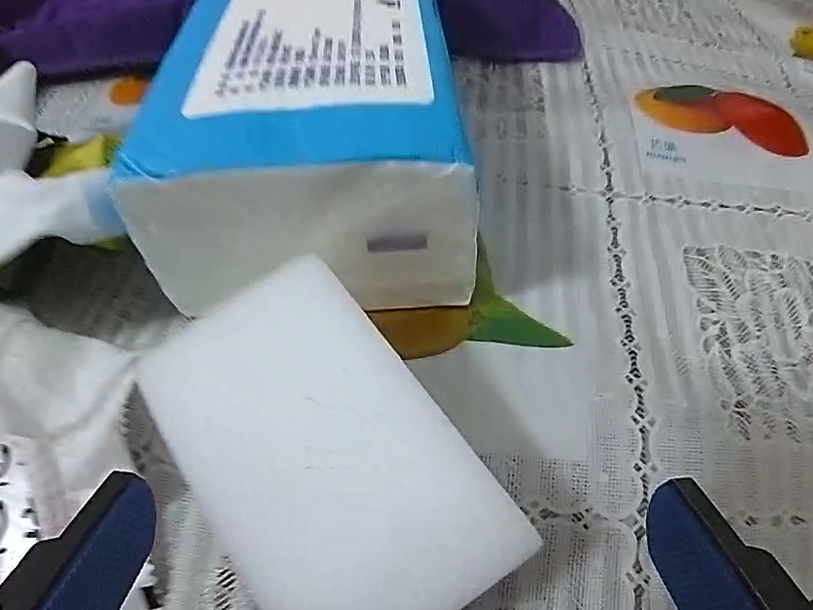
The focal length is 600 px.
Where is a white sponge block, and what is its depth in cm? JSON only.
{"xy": [351, 510], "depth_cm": 10.4}
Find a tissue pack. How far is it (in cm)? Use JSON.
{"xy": [298, 123], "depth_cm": 13.5}
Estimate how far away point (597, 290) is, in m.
0.174
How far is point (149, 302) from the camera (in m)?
0.177
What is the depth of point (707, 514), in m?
0.089
